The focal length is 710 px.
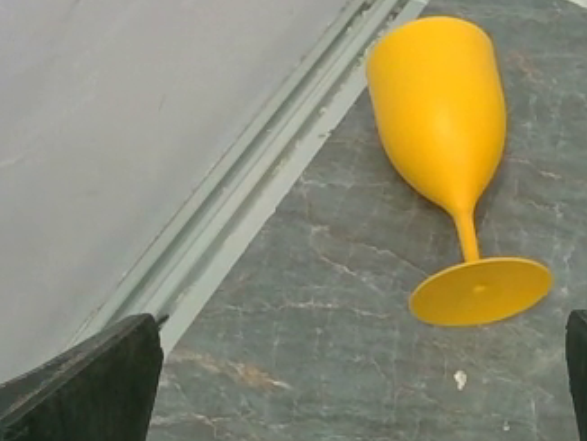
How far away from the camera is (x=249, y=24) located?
49.0cm

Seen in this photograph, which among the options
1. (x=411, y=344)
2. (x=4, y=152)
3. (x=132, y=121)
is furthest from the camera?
(x=132, y=121)

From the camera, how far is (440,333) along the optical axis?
39.0 cm

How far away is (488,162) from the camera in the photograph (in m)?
0.397

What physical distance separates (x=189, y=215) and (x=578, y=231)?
256mm

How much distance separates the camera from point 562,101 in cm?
47.9

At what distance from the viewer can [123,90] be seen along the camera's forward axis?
15.92 inches

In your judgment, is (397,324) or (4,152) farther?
(397,324)

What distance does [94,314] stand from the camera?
0.463 meters

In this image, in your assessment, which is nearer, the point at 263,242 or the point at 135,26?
the point at 135,26

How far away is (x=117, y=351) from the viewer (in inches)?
5.00

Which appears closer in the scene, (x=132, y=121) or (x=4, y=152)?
(x=4, y=152)

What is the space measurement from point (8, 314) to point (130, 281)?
89 mm

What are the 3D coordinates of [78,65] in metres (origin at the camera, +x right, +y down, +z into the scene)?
(-0.107, -0.077, 0.367)

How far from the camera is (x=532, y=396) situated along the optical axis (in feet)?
1.198

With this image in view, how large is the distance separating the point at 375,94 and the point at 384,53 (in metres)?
0.025

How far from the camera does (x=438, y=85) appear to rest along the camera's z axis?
1.311 feet

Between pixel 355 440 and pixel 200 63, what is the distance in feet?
0.828

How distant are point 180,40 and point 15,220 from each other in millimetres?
144

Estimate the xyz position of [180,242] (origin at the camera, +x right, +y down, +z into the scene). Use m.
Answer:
(-0.072, 0.014, 0.470)

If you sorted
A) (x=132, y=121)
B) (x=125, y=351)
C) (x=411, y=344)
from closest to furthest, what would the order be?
(x=125, y=351) < (x=411, y=344) < (x=132, y=121)

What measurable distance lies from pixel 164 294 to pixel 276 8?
22.2 centimetres

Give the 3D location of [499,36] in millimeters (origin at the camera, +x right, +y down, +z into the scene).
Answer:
(156, -139, 519)
